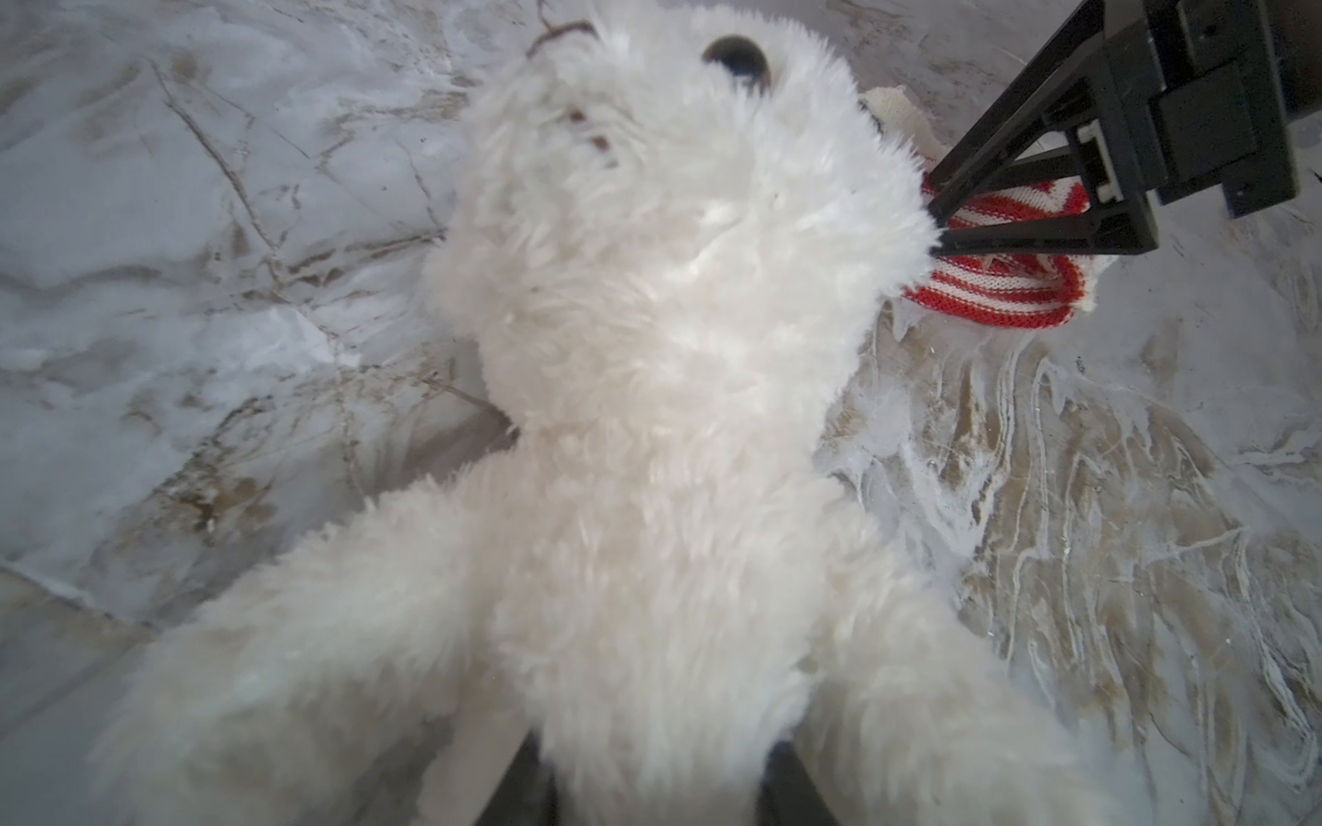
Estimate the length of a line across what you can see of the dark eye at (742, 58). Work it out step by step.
Actual span ≈ 1.2 cm
Endpoints: (713, 41), (769, 75)
Span in pixels = √((769 − 713)² + (75 − 41)²) = 66 px
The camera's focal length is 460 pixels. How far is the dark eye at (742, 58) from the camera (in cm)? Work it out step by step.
Distance = focal length × actual span / span in pixels = 460 × 1.2 / 66 = 8.4 cm
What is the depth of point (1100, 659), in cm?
20.0
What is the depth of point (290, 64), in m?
0.194
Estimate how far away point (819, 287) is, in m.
0.092
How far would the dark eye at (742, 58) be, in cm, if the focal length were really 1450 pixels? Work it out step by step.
Distance = focal length × actual span / span in pixels = 1450 × 1.2 / 66 = 26.4 cm
